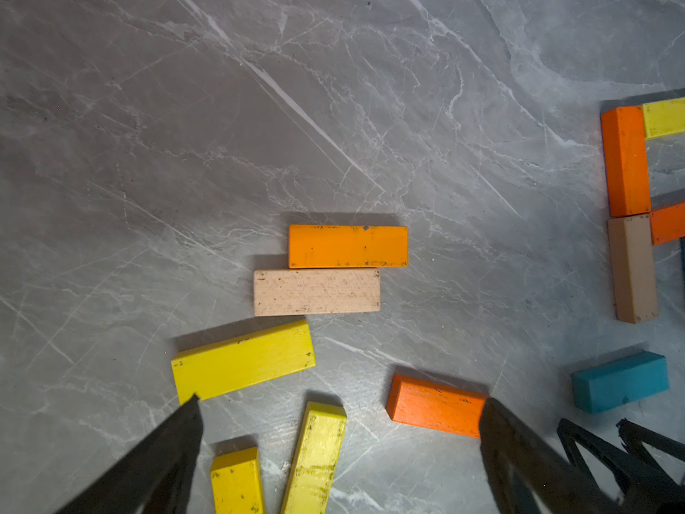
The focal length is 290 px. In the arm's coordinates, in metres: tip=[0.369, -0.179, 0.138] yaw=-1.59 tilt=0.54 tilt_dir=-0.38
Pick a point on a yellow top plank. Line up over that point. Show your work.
Yellow top plank: pixel (230, 365)
Spot straight below the gripper: (311, 335)
Gap right in the image ≈ -0.053 m
Gap up in the image ≈ -0.015 m
Image right, in the arm's axes = (cos(yaw), sin(yaw)) = (cos(-1.59), sin(-1.59)) = (-0.019, -1.000)
Image up, in the arm's axes = (-sin(yaw), cos(yaw)) = (1.000, -0.019)
Move = gap right × image right + gap up × image up = -0.053 × (-0.019, -1.000) + (-0.015) × (1.000, -0.019) = (-0.014, 0.053) m
New position = tip + move = (0.369, -0.179) + (-0.014, 0.053) = (0.355, -0.126) m
Distance to move = √((-0.014)² + 0.053²) = 0.055 m
Lined up to begin with (within 0.02 m)? 0.055 ≥ 0.02, so no
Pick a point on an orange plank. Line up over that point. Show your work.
Orange plank: pixel (322, 245)
Spot straight below the gripper: (311, 335)
Gap right in the image ≈ 0.008 m
Gap up in the image ≈ 0.059 m
Image right, in the arm's axes = (cos(yaw), sin(yaw)) = (cos(-1.59), sin(-1.59)) = (-0.019, -1.000)
Image up, in the arm's axes = (-sin(yaw), cos(yaw)) = (1.000, -0.019)
Move = gap right × image right + gap up × image up = 0.008 × (-0.019, -1.000) + 0.059 × (1.000, -0.019) = (0.059, -0.009) m
New position = tip + move = (0.369, -0.179) + (0.059, -0.009) = (0.428, -0.188) m
Distance to move = √(0.059² + (-0.009)²) = 0.060 m
Lined up to begin with (within 0.02 m)? 0.060 ≥ 0.02, so no
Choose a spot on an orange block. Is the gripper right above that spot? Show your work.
Orange block: pixel (425, 404)
Spot straight below the gripper: (311, 335)
Gap right in the image ≈ 0.085 m
Gap up in the image ≈ -0.051 m
Image right, in the arm's axes = (cos(yaw), sin(yaw)) = (cos(-1.59), sin(-1.59)) = (-0.019, -1.000)
Image up, in the arm's axes = (-sin(yaw), cos(yaw)) = (1.000, -0.019)
Move = gap right × image right + gap up × image up = 0.085 × (-0.019, -1.000) + (-0.051) × (1.000, -0.019) = (-0.053, -0.084) m
New position = tip + move = (0.369, -0.179) + (-0.053, -0.084) = (0.316, -0.263) m
Distance to move = √((-0.053)² + (-0.084)²) = 0.099 m
Lined up (within 0.02 m)? 0.099 ≥ 0.02, so no
